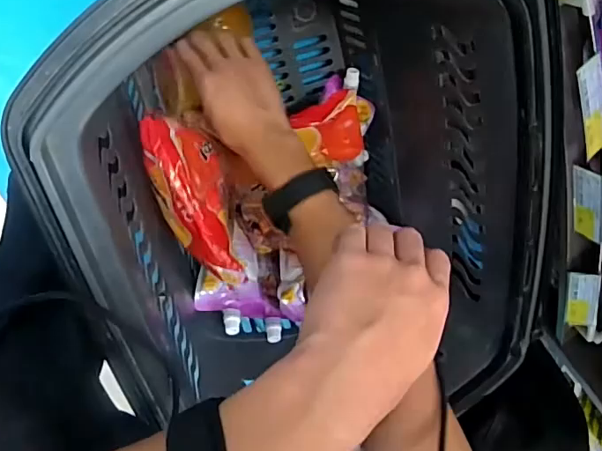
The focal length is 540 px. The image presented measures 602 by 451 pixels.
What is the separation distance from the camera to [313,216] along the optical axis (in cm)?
45.0

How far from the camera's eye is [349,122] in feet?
1.936

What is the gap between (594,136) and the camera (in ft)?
1.386

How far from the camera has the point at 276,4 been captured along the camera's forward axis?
1.901ft

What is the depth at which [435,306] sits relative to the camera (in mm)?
282

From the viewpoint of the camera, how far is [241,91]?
1.625 ft

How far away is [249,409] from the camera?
0.224 m

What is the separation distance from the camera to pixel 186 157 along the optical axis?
464mm
